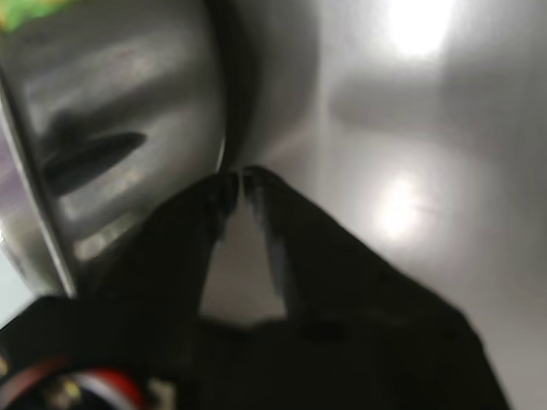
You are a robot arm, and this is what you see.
How far does pixel x=526, y=96 lie from the point of view of this shot? No need to be exact. Don't use digits.
Ninety-nine millimetres.
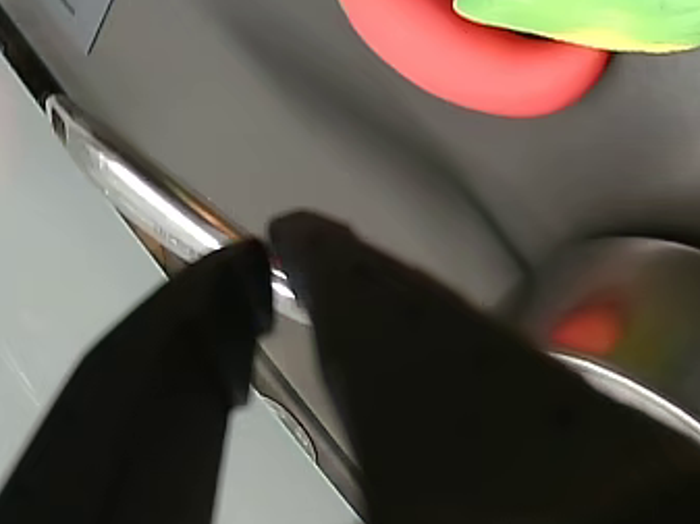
How far does pixel x=433, y=198 lie from the point of view of this shot? No need to be exact. Don't use digits.
Four hundred thirty-three millimetres.
